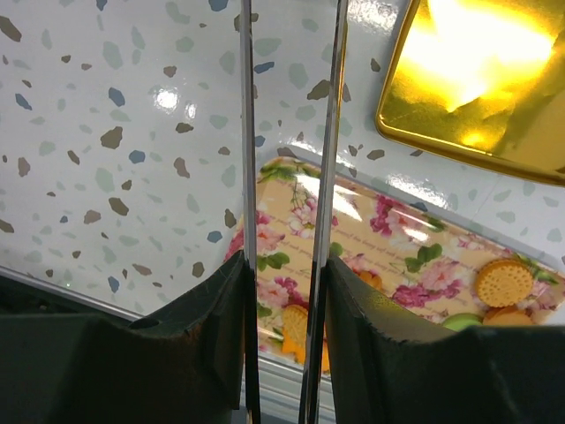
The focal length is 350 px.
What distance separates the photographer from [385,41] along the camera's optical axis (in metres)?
0.246

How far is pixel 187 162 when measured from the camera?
0.997 ft

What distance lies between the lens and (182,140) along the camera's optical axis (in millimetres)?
295

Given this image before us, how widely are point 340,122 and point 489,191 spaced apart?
13.7 centimetres

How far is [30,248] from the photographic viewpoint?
0.367 m

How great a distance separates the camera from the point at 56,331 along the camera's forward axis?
33 mm

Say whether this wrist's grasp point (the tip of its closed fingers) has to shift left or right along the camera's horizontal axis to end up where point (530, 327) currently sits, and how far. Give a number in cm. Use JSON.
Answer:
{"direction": "right", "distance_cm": 2.5}

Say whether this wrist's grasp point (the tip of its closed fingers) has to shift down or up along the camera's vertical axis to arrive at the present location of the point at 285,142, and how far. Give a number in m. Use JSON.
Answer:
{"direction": "up", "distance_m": 0.079}

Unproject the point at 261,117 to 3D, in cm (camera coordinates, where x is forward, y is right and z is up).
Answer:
(28.0, -2.2, 8.0)

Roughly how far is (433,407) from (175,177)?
299mm

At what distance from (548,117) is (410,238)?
0.137m

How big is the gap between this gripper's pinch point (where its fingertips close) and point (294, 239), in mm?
173

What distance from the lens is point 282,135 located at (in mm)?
284

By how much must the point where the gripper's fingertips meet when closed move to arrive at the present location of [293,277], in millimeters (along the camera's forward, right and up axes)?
(192, 5, -41)

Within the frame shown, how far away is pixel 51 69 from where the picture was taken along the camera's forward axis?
279 mm

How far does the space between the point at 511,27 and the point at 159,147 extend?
0.920ft

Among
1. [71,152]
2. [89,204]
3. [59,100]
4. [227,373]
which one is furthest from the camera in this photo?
[89,204]

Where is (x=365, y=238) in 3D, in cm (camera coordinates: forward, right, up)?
(31.3, 6.8, -1.9)

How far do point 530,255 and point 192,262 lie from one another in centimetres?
31.7

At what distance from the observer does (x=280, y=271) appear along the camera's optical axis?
1.115ft

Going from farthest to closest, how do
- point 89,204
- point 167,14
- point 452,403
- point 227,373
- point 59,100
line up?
point 89,204
point 59,100
point 167,14
point 227,373
point 452,403

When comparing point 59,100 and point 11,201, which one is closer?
point 59,100

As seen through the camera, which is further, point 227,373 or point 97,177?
point 97,177

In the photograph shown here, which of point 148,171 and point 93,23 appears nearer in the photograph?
point 93,23

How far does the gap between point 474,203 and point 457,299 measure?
3.93 inches

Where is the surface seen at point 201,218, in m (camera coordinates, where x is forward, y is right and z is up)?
(0.328, -0.083, -0.001)

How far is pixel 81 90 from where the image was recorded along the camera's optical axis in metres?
0.285
